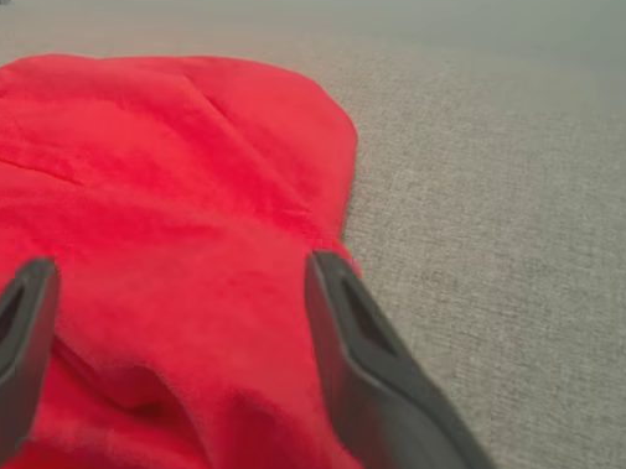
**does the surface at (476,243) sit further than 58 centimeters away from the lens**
no

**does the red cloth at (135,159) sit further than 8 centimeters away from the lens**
yes

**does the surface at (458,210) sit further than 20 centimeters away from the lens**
yes

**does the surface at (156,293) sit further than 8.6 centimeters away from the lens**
yes

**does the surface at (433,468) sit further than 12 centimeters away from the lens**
no

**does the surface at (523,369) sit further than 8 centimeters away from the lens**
yes

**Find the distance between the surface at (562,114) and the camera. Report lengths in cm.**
31.6

